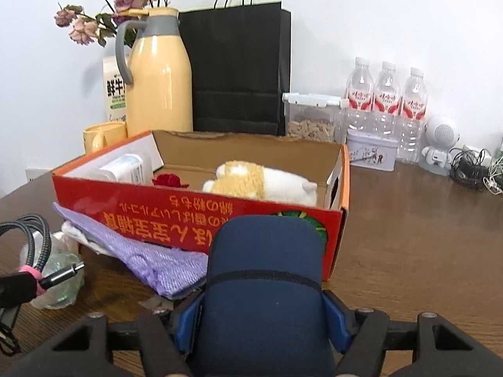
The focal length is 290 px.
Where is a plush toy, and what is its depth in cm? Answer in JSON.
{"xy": [239, 179], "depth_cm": 30.6}
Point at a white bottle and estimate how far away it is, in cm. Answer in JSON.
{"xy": [416, 94], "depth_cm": 53.1}
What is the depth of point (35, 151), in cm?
96.9
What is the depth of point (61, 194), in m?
0.287
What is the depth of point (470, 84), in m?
0.502
